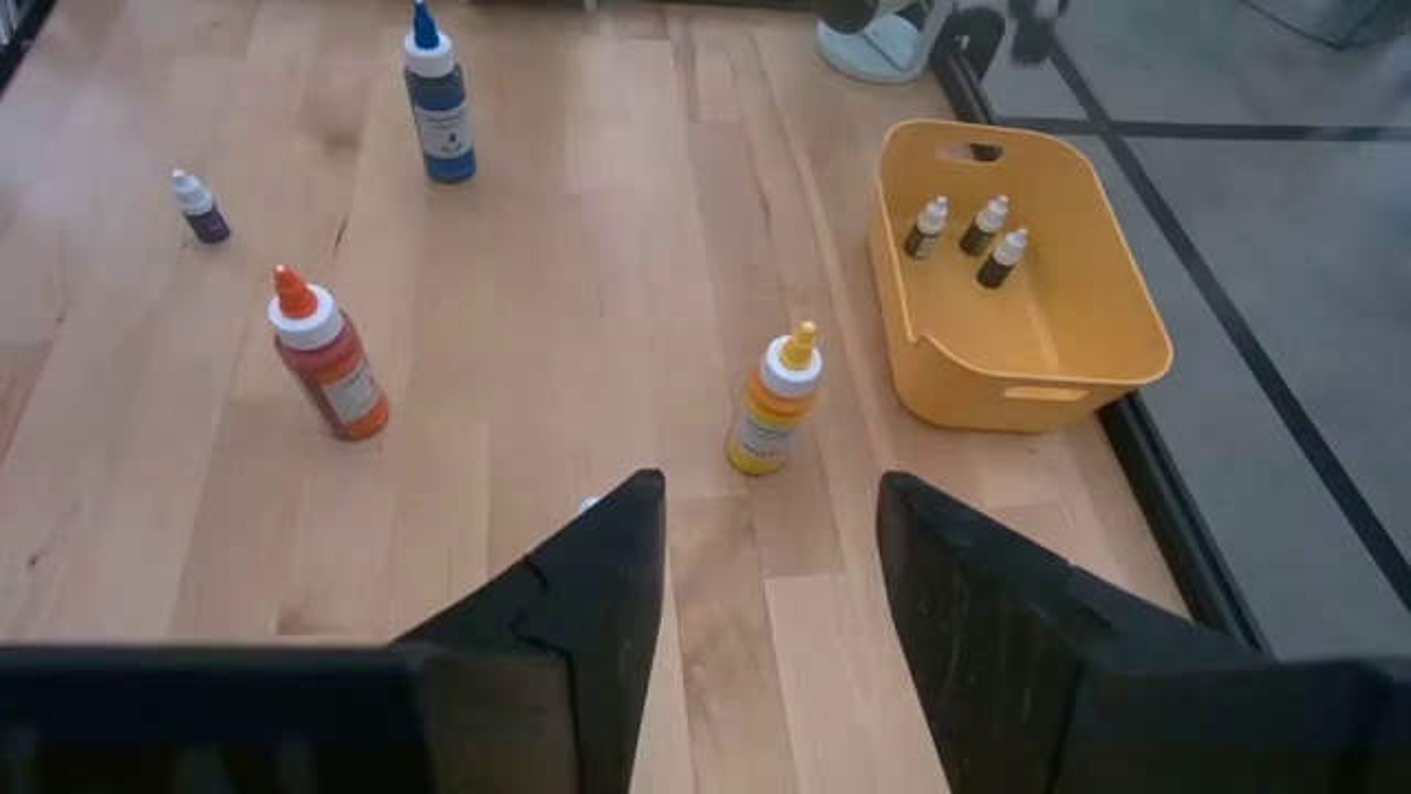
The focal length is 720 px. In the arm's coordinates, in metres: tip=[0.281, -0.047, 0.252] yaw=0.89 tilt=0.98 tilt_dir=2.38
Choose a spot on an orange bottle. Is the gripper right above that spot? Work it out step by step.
Orange bottle: pixel (316, 334)
Spot straight below the gripper: (653, 766)
Error right in the picture ≈ -0.163 m
Error up in the picture ≈ 0.154 m
Picture right, in the arm's axes = (cos(yaw), sin(yaw)) = (cos(0.89), sin(0.89)) = (0.629, 0.777)
Picture up, in the arm's axes = (-sin(yaw), cos(yaw)) = (-0.777, 0.629)
Move = error right × picture right + error up × picture up = -0.163 × (0.629, 0.777) + 0.154 × (-0.777, 0.629) = (-0.222, -0.030) m
Target = tip + move = (0.281, -0.047) + (-0.222, -0.030) = (0.059, -0.077) m
Length of the move = √((-0.222)² + (-0.030)²) = 0.224 m
Lined up (within 0.02 m)? 0.224 ≥ 0.02, so no
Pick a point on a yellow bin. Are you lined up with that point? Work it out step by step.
Yellow bin: pixel (1021, 353)
Spot straight below the gripper: (653, 766)
Error right in the picture ≈ 0.235 m
Error up in the picture ≈ 0.251 m
Picture right, in the arm's axes = (cos(yaw), sin(yaw)) = (cos(0.89), sin(0.89)) = (0.629, 0.777)
Picture up, in the arm's axes = (-sin(yaw), cos(yaw)) = (-0.777, 0.629)
Move = error right × picture right + error up × picture up = 0.235 × (0.629, 0.777) + 0.251 × (-0.777, 0.629) = (-0.047, 0.340) m
Target = tip + move = (0.281, -0.047) + (-0.047, 0.340) = (0.234, 0.293) m
Length of the move = √((-0.047)² + 0.340²) = 0.343 m
Lined up (within 0.02 m)? 0.343 ≥ 0.02, so no
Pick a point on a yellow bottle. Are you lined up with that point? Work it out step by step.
Yellow bottle: pixel (777, 404)
Spot straight below the gripper: (653, 766)
Error right in the picture ≈ 0.047 m
Error up in the picture ≈ 0.147 m
Picture right, in the arm's axes = (cos(yaw), sin(yaw)) = (cos(0.89), sin(0.89)) = (0.629, 0.777)
Picture up, in the arm's axes = (-sin(yaw), cos(yaw)) = (-0.777, 0.629)
Move = error right × picture right + error up × picture up = 0.047 × (0.629, 0.777) + 0.147 × (-0.777, 0.629) = (-0.085, 0.129) m
Target = tip + move = (0.281, -0.047) + (-0.085, 0.129) = (0.196, 0.082) m
Length of the move = √((-0.085)² + 0.129²) = 0.154 m
Lined up (within 0.02 m)? 0.154 ≥ 0.02, so no
